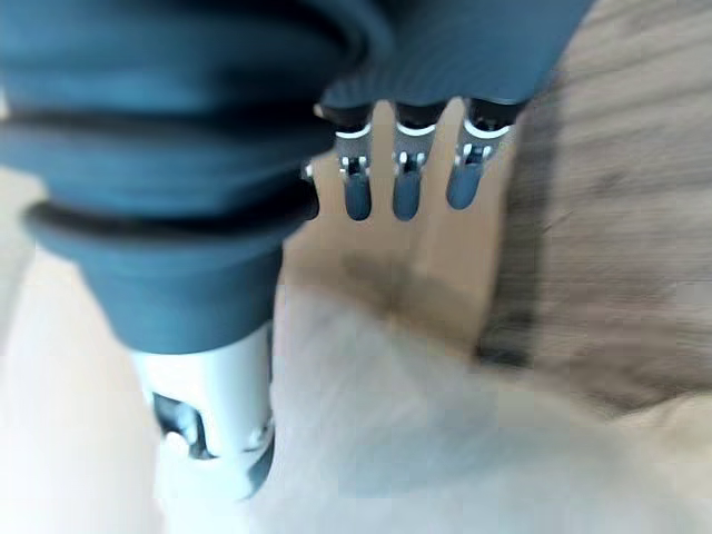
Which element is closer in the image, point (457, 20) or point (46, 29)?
point (46, 29)

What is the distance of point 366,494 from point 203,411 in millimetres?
67

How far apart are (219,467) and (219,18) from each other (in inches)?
3.05

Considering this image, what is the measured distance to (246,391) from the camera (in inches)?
2.62

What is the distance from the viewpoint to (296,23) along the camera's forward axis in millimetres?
42

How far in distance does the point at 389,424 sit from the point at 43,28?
120 millimetres

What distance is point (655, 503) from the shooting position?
4.37 inches

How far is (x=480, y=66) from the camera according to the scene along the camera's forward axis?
0.07m

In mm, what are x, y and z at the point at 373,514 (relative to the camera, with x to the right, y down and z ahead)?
(10, 68, 103)

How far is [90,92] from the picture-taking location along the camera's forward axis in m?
0.04

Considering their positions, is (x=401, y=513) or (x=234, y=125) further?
(x=401, y=513)

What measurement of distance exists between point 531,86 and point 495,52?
0.03m

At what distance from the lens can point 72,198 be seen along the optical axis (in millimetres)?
44

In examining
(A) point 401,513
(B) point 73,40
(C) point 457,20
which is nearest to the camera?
(B) point 73,40

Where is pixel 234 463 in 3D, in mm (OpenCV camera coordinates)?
(-22, 38, 73)

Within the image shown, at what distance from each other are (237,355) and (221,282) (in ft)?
0.05

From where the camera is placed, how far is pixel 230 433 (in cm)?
6.9

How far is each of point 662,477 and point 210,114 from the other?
17.7 cm

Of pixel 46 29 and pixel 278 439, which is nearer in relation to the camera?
pixel 46 29

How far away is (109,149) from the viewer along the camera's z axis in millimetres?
38

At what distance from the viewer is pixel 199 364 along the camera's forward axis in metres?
0.06

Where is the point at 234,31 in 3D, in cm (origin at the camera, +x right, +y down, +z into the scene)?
(-1.2, -2.8, 3.9)

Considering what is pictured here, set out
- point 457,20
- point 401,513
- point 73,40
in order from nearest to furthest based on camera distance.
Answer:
point 73,40, point 457,20, point 401,513
